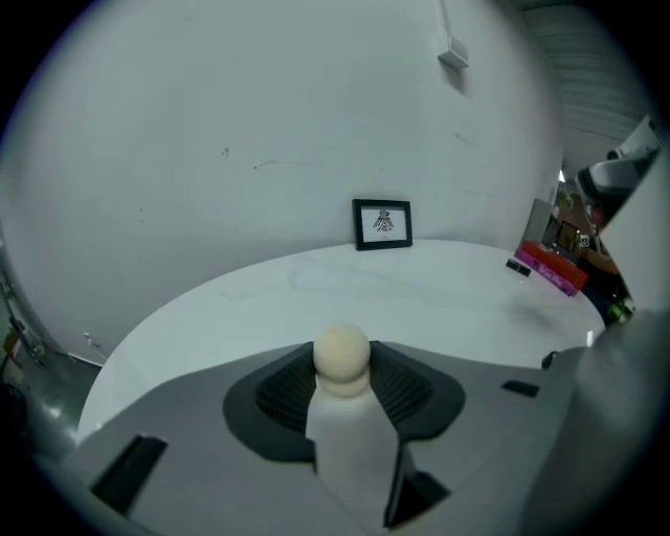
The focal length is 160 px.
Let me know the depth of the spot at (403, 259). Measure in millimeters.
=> 323 millimeters from the camera.
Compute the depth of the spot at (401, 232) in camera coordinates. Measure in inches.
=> The depth is 14.5 inches.
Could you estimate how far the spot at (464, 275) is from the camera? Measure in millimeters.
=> It's about 272 millimeters away.
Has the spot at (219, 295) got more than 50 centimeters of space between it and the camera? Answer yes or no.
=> no
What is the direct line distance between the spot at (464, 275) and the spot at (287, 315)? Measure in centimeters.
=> Approximately 33.4 centimeters.
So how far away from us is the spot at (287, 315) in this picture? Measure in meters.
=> Roughly 0.189 meters from the viewpoint.
